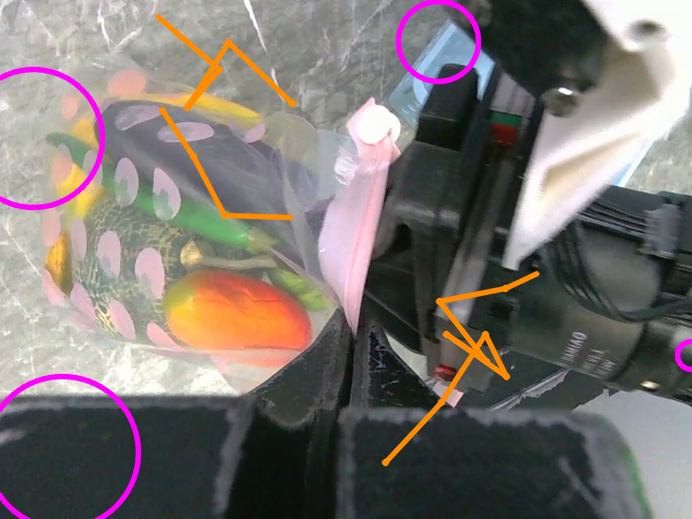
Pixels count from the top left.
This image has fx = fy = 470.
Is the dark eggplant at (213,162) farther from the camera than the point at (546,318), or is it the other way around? The dark eggplant at (213,162)
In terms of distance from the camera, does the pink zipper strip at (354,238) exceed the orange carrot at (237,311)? No
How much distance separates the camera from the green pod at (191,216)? ~237 millimeters
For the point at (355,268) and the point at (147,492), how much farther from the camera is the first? ~97 millimeters
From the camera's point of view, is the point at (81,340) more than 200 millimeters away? Yes
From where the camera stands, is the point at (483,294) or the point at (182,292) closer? The point at (483,294)
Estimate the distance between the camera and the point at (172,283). ~248 millimeters
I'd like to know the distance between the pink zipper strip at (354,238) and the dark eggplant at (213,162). ~134 millimeters
